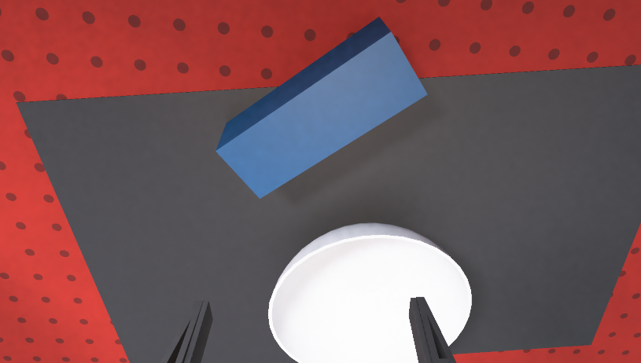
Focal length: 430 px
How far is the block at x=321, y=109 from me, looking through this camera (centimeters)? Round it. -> Close to 31 cm.
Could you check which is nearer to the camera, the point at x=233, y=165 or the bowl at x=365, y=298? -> the point at x=233, y=165
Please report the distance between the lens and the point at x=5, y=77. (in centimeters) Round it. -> Estimated at 34 cm.
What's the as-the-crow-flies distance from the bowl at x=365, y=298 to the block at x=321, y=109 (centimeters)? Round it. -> Somewhere around 25 cm.
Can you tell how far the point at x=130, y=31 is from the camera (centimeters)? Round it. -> Close to 33 cm.
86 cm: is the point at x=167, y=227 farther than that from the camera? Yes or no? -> no
